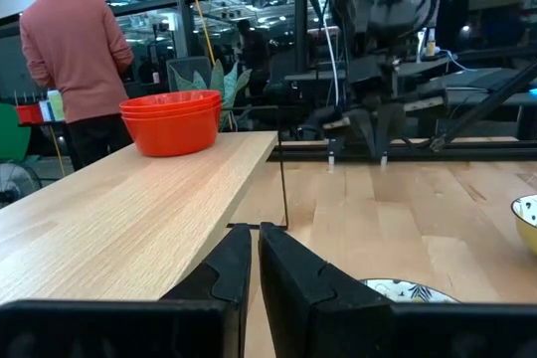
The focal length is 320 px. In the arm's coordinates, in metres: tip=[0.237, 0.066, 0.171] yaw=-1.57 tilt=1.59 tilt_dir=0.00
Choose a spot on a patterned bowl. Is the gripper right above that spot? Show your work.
Patterned bowl: at (405, 291)
Spot straight below the gripper: (262, 341)
Offset right in the image ≈ 0.130 m
Offset up in the image ≈ 0.130 m
Image right, in the arm's axes = (cos(yaw), sin(yaw)) = (cos(-1.57), sin(-1.57)) = (0.001, -1.000)
Image up, in the arm's axes = (-sin(yaw), cos(yaw)) = (1.000, 0.001)
Move = offset right * image right + offset up * image up = 0.130 * (0.001, -1.000) + 0.130 * (1.000, 0.001) = (0.130, -0.130) m
New position = tip + move = (0.237, 0.066) + (0.130, -0.130) = (0.367, -0.064) m
Distance to move = sqrt(0.130^2 + (-0.130)^2) = 0.184 m
Lined up (within 0.02 m)? 0.184 >= 0.02, so no
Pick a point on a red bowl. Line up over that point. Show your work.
Red bowl: at (173, 135)
Spot straight below the gripper: (262, 341)
Offset right in the image ≈ -0.069 m
Offset up in the image ≈ 0.254 m
Image right, in the arm's axes = (cos(yaw), sin(yaw)) = (cos(-1.57), sin(-1.57)) = (0.001, -1.000)
Image up, in the arm's axes = (-sin(yaw), cos(yaw)) = (1.000, 0.001)
Move = offset right * image right + offset up * image up = -0.069 * (0.001, -1.000) + 0.254 * (1.000, 0.001) = (0.254, 0.069) m
New position = tip + move = (0.237, 0.066) + (0.254, 0.069) = (0.491, 0.135) m
Distance to move = sqrt(0.254^2 + 0.069^2) = 0.263 m
Lined up before the move (within 0.02 m)? 0.263 >= 0.02, so no
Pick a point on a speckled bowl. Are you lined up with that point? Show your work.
Speckled bowl: at (524, 204)
Spot straight below the gripper: (262, 341)
Offset right in the image ≈ 0.335 m
Offset up in the image ≈ 0.255 m
Image right, in the arm's axes = (cos(yaw), sin(yaw)) = (cos(-1.57), sin(-1.57)) = (0.001, -1.000)
Image up, in the arm's axes = (-sin(yaw), cos(yaw)) = (1.000, 0.001)
Move = offset right * image right + offset up * image up = 0.335 * (0.001, -1.000) + 0.255 * (1.000, 0.001) = (0.255, -0.335) m
New position = tip + move = (0.237, 0.066) + (0.255, -0.335) = (0.492, -0.269) m
Distance to move = sqrt(0.255^2 + (-0.335)^2) = 0.421 m
Lined up (within 0.02 m)? 0.421 >= 0.02, so no
